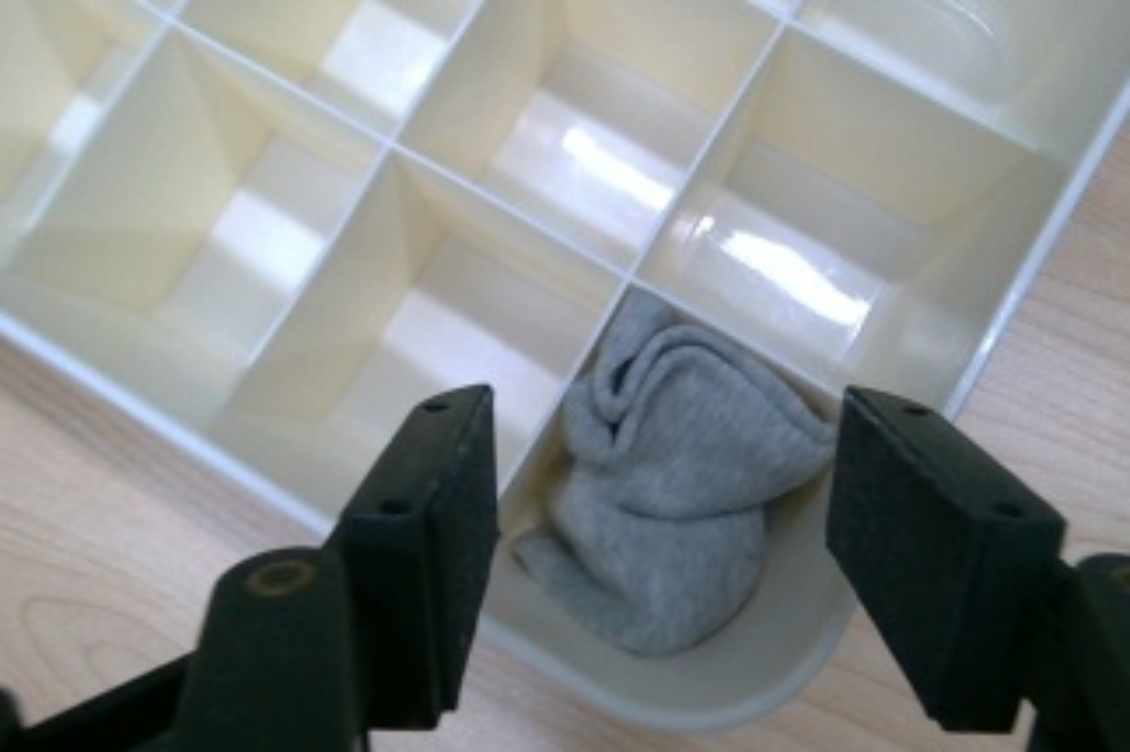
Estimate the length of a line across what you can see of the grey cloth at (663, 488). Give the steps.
Real size ≈ 4.7 cm
Edge pixels: (566, 430), (764, 548)
Apparent size = √((764 − 566)² + (548 − 430)²) = 230 px
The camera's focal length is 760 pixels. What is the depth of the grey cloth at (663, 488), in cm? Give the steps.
Distance from the camera = focal length × real size ÷ apparent size = 760 × 4.7 ÷ 230 = 15.5 cm
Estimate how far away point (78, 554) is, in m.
0.200
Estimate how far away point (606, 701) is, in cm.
11.4
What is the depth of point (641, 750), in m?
0.188
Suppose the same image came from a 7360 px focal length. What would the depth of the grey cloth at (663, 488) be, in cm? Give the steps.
Distance from the camera = focal length × real size ÷ apparent size = 7360 × 4.7 ÷ 230 = 150.4 cm
